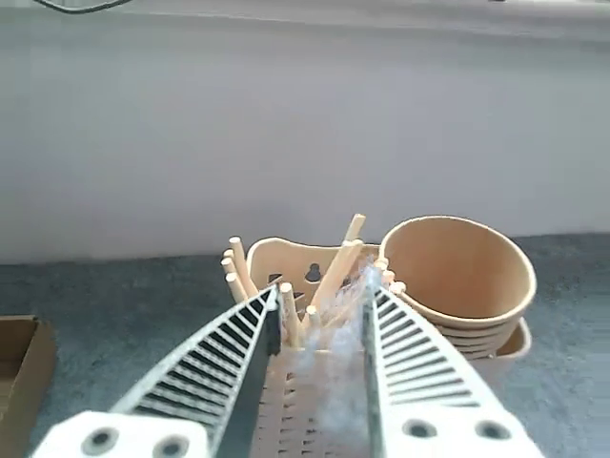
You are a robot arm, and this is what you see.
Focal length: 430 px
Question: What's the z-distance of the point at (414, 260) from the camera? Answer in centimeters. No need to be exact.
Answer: 25

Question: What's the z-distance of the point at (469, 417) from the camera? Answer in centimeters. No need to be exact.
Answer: 8

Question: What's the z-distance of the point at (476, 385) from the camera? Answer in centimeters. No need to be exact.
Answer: 9

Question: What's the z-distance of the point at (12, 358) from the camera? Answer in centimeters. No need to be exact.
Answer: 35

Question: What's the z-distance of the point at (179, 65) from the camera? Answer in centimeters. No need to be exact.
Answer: 35

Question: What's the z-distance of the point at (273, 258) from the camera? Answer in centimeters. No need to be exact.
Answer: 26

